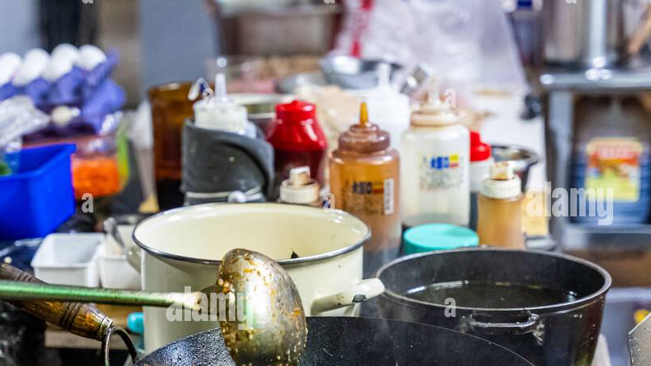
I need the length of the large dark metal pot @ 506,303. [cm] Tell me briefly.
=> close to 23 cm
What's the distance to the blue plastic basket from the camera position? [cm] Answer in a sentence.
=> That's 225 cm.
